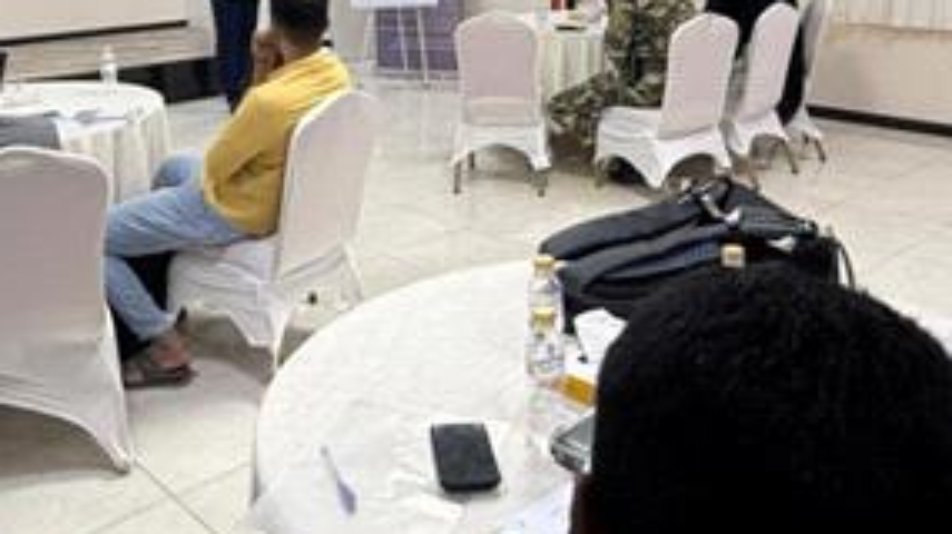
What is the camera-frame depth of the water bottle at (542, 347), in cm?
185.0
